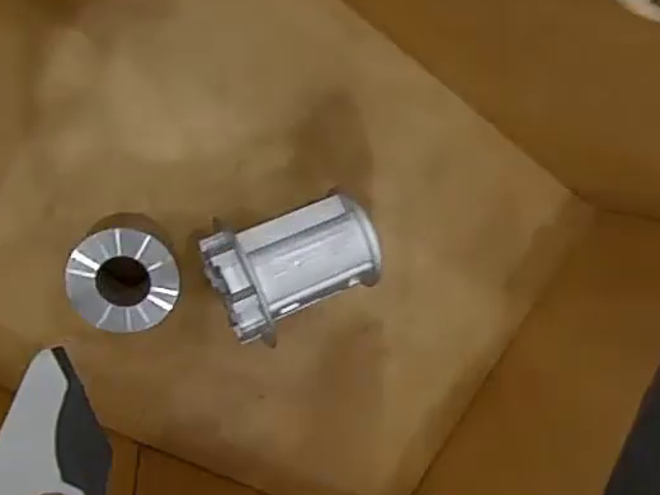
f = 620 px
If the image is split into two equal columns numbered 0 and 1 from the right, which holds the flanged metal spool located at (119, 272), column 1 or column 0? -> column 1
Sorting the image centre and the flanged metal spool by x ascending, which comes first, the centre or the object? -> the object
